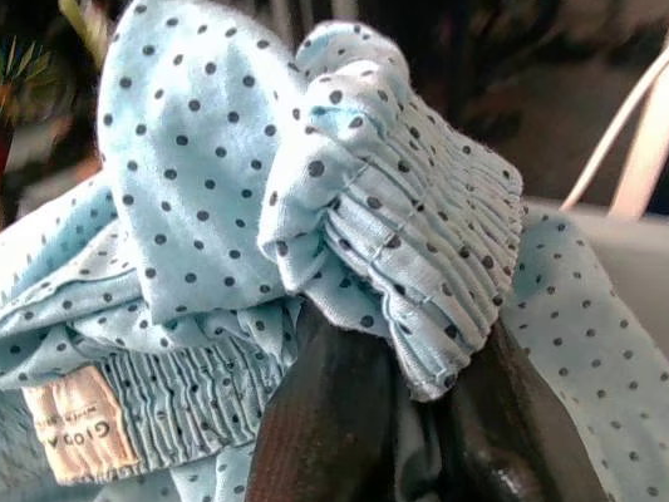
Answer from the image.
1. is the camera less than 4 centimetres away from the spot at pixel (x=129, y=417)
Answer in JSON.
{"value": false}
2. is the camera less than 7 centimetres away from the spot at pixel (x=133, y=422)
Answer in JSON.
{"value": false}
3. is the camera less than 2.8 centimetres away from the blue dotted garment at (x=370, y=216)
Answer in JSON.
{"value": false}
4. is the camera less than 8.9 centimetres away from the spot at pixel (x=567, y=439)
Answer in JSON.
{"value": true}
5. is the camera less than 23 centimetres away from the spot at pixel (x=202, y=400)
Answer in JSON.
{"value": true}
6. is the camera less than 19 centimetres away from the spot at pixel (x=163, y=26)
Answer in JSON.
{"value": true}
